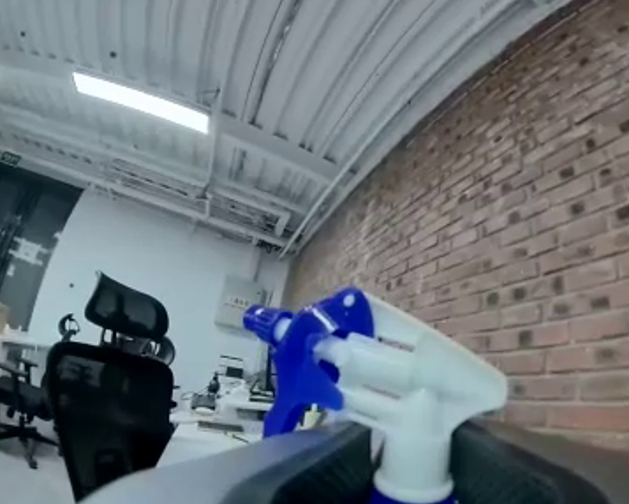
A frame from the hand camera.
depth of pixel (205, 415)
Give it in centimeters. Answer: 116.5cm
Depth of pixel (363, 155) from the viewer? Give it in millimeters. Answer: 2114mm
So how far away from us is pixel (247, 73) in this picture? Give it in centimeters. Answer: 182.8cm
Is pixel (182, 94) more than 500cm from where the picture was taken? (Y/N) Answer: N
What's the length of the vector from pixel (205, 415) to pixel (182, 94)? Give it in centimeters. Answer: 226.9cm
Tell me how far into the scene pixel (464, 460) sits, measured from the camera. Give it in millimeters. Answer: 61mm
